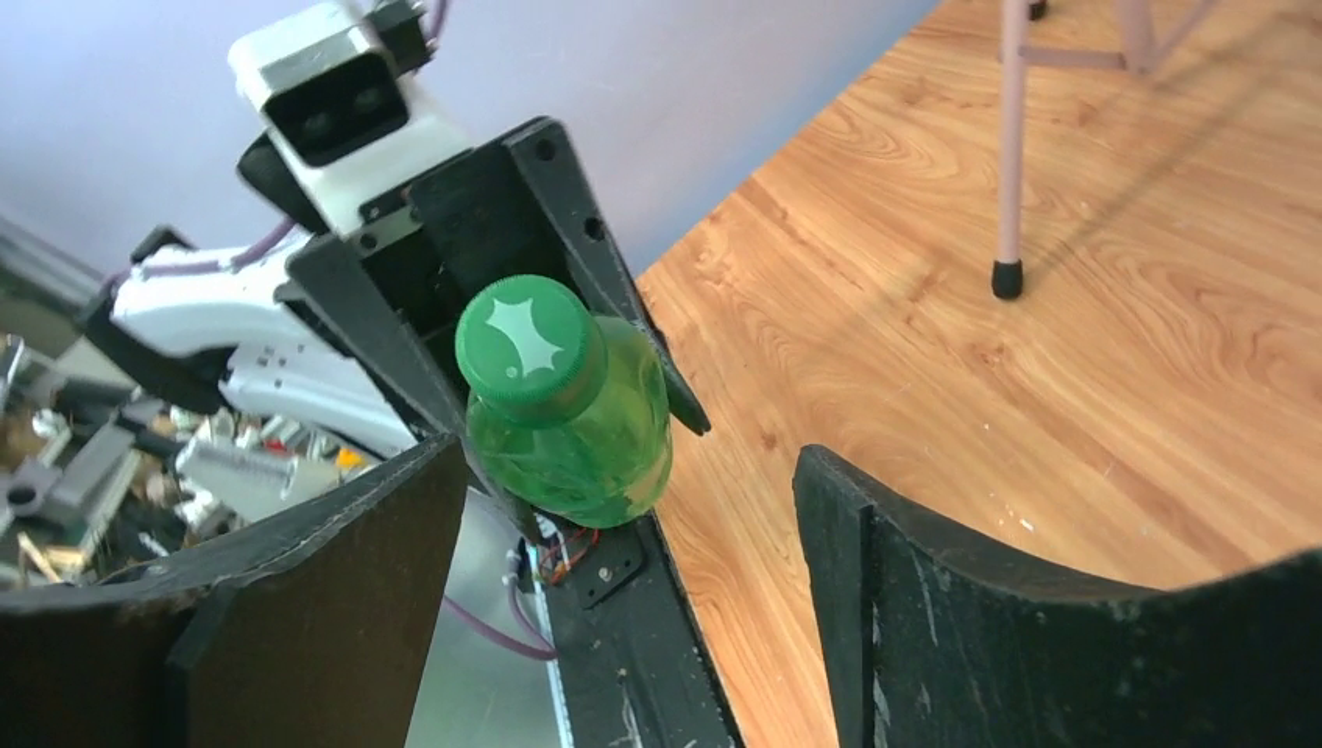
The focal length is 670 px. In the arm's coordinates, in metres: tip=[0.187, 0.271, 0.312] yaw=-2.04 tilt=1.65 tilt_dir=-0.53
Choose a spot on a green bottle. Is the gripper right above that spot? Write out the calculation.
Green bottle: at (557, 365)
Going straight down, the gripper lands at: (627, 451)
Error right in the picture ~ 0.002 m
Error up in the picture ~ 0.005 m
Picture right, in the arm's axes = (cos(yaw), sin(yaw)) = (cos(-2.04), sin(-2.04)) = (-0.452, -0.892)
Picture up, in the arm's axes = (-sin(yaw), cos(yaw)) = (0.892, -0.452)
Move = error right * picture right + error up * picture up = 0.002 * (-0.452, -0.892) + 0.005 * (0.892, -0.452) = (0.004, -0.004) m
New position = tip + move = (0.187, 0.271) + (0.004, -0.004) = (0.191, 0.267) m
Distance to move = sqrt(0.004**2 + (-0.004)**2) = 0.006 m
Lined up (within 0.02 m)? 0.006 < 0.02, so yes
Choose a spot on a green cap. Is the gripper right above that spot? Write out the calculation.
Green cap: at (526, 331)
Going straight down, the gripper lands at: (627, 451)
Error right in the picture ~ -0.001 m
Error up in the picture ~ 0.012 m
Picture right, in the arm's axes = (cos(yaw), sin(yaw)) = (cos(-2.04), sin(-2.04)) = (-0.452, -0.892)
Picture up, in the arm's axes = (-sin(yaw), cos(yaw)) = (0.892, -0.452)
Move = error right * picture right + error up * picture up = -0.001 * (-0.452, -0.892) + 0.012 * (0.892, -0.452) = (0.011, -0.005) m
New position = tip + move = (0.187, 0.271) + (0.011, -0.005) = (0.198, 0.266) m
Distance to move = sqrt(0.011**2 + (-0.005)**2) = 0.012 m
Lined up (within 0.02 m)? 0.012 < 0.02, so yes
